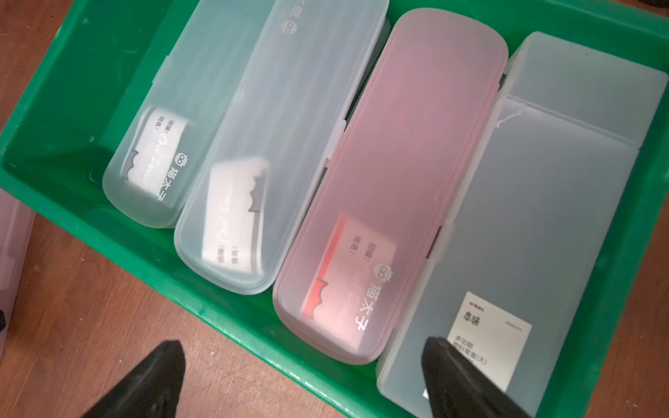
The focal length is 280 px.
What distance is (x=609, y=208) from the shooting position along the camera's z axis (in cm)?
16.0

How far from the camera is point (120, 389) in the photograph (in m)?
0.067

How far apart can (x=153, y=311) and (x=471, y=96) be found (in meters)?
0.273

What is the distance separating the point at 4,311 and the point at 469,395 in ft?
1.138

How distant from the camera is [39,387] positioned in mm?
207

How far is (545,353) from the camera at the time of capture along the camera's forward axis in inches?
6.00

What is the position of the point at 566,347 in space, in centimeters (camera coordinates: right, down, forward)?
(11.5, 6.4, 15.3)

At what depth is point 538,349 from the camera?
0.501 feet

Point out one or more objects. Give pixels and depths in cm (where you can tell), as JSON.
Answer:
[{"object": "rectangular clear case", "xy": [543, 213]}, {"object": "pink case", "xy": [390, 187], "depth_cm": 17.7}]

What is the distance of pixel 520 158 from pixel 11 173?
1.064 ft

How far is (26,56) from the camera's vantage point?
235 mm

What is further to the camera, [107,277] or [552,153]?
[107,277]

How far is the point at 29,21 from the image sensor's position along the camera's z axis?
238 mm

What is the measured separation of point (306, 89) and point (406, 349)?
15.9 cm

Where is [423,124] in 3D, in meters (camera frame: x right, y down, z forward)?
(0.055, -0.050, 0.181)

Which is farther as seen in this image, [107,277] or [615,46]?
[107,277]

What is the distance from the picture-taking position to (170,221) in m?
0.196
